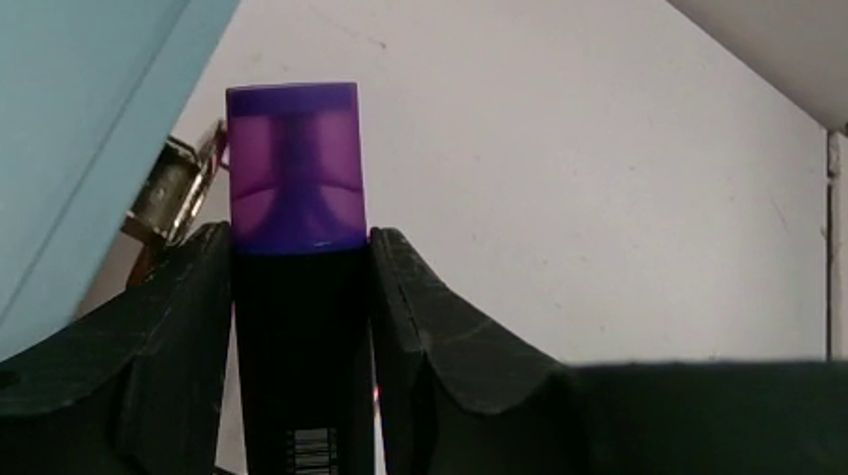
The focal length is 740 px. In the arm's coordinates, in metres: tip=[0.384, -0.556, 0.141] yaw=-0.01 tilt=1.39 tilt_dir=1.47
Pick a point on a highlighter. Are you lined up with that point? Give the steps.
Highlighter: pixel (301, 263)
Spot straight below the gripper: (297, 240)
Error right in the image ≈ -0.004 m
Error up in the image ≈ -0.009 m
Image right, in the arm's axes = (cos(yaw), sin(yaw)) = (cos(-0.01), sin(-0.01)) = (1.000, -0.010)
Image up, in the arm's axes = (-sin(yaw), cos(yaw)) = (0.010, 1.000)
Move = error right * image right + error up * image up = -0.004 * (1.000, -0.010) + (-0.009) * (0.010, 1.000) = (-0.004, -0.009) m
Target = tip + move = (0.384, -0.556) + (-0.004, -0.009) = (0.380, -0.565) m
Length of the move = sqrt((-0.004)^2 + (-0.009)^2) = 0.010 m
Lined up (within 0.02 m)? 0.010 < 0.02, so yes
